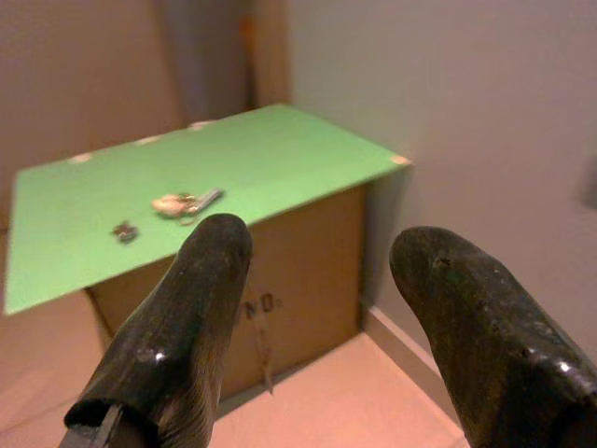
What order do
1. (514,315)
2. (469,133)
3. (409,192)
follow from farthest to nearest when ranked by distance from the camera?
(409,192)
(469,133)
(514,315)

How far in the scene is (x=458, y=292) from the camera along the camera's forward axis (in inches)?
2.85

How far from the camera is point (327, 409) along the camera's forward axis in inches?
31.15

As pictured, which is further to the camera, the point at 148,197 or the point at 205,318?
the point at 148,197

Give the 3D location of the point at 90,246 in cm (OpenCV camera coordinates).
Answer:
(-27.0, 3.5, 49.7)

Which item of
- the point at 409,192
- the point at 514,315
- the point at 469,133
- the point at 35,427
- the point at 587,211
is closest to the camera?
the point at 514,315

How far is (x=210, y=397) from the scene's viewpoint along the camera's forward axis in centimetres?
6.8

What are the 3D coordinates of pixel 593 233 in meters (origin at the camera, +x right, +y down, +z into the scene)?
(0.327, 0.015, 0.413)

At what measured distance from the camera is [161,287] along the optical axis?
68 millimetres

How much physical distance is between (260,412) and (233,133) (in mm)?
595

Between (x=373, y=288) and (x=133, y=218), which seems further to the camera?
(x=373, y=288)

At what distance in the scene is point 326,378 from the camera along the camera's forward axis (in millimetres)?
847

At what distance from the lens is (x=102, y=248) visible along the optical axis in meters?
0.492

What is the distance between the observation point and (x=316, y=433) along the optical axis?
75.6cm

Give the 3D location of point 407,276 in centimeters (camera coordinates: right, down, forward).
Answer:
(2.8, 1.4, 9.5)

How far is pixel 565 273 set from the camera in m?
0.453

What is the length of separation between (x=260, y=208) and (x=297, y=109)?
0.431 meters

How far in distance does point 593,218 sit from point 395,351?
52.9 centimetres

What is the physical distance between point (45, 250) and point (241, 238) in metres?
0.520

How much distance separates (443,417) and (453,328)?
82.0 cm

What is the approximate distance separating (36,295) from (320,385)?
23.76 inches

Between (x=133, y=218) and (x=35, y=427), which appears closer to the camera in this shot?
(x=133, y=218)

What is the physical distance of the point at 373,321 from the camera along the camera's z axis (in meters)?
0.872
